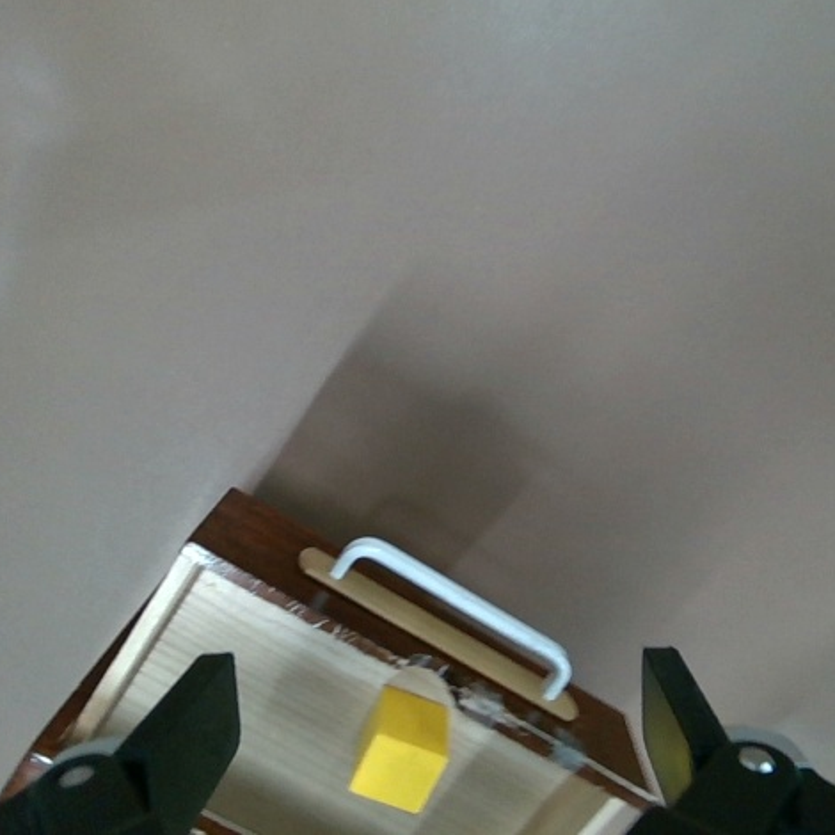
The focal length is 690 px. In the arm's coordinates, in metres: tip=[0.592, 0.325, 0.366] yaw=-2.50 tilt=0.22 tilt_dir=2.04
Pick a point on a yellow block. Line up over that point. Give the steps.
Yellow block: at (402, 759)
Spot straight below the gripper: (486, 330)
Offset right in the picture ≈ -0.051 m
Offset up in the picture ≈ -0.237 m
Picture right, in the arm's axes = (cos(yaw), sin(yaw)) = (cos(-2.50), sin(-2.50)) = (-0.801, -0.598)
Picture up, in the arm's axes = (-sin(yaw), cos(yaw)) = (0.598, -0.801)
Move = offset right × picture right + offset up × picture up = -0.051 × (-0.801, -0.598) + (-0.237) × (0.598, -0.801) = (-0.101, 0.220) m
New position = tip + move = (0.592, 0.325) + (-0.101, 0.220) = (0.491, 0.545) m
Distance to move = √((-0.101)² + 0.220²) = 0.242 m
Lined up already (within 0.02 m)? 0.242 ≥ 0.02, so no
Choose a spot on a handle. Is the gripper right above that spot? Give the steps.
Handle: at (363, 549)
Spot straight below the gripper: (486, 330)
Offset right in the picture ≈ -0.070 m
Offset up in the picture ≈ -0.100 m
Picture right, in the arm's axes = (cos(yaw), sin(yaw)) = (cos(-2.50), sin(-2.50)) = (-0.801, -0.598)
Picture up, in the arm's axes = (-sin(yaw), cos(yaw)) = (0.598, -0.801)
Move = offset right × picture right + offset up × picture up = -0.070 × (-0.801, -0.598) + (-0.100) × (0.598, -0.801) = (-0.004, 0.122) m
New position = tip + move = (0.592, 0.325) + (-0.004, 0.122) = (0.588, 0.447) m
Distance to move = √((-0.004)² + 0.122²) = 0.122 m
Lined up (within 0.02 m)? 0.122 ≥ 0.02, so no
